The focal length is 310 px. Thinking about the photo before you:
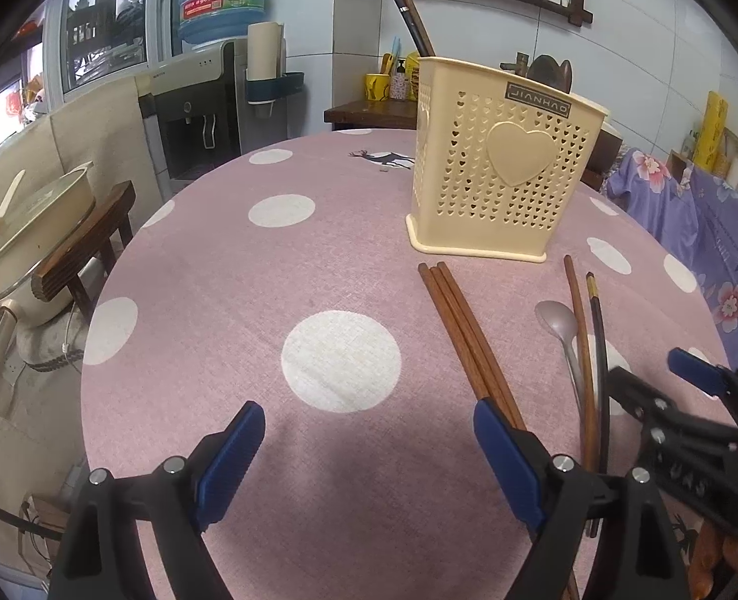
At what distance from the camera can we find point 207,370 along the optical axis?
0.161 m

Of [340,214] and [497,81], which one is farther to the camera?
[340,214]

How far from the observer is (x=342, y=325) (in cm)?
19.0

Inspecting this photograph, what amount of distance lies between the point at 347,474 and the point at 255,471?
4.5 centimetres

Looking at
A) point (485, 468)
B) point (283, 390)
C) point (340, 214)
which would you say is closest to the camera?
point (485, 468)

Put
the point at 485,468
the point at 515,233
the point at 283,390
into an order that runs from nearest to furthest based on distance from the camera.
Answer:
the point at 485,468, the point at 283,390, the point at 515,233

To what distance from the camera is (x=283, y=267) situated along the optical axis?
230 millimetres

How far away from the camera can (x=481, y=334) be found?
183 millimetres

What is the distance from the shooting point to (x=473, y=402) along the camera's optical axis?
0.154 metres

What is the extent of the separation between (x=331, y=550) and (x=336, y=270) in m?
0.185

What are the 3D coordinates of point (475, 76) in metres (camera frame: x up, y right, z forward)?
(0.141, 0.066, 0.143)

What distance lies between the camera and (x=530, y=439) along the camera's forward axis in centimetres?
7.8

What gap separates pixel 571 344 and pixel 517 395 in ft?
0.227

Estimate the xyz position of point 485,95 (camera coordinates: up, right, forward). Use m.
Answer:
(0.133, 0.074, 0.152)

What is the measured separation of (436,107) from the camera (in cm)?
16.5

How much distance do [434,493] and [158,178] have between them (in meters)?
1.099

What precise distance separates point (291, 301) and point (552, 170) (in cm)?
21.9

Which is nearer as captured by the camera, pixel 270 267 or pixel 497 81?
pixel 497 81

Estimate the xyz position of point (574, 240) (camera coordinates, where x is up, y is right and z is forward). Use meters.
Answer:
(0.073, 0.240, 0.293)

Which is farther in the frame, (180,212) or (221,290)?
(180,212)

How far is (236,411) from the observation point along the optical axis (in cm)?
14.4

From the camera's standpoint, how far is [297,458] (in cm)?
13.0

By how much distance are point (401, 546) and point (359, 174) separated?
0.381 meters
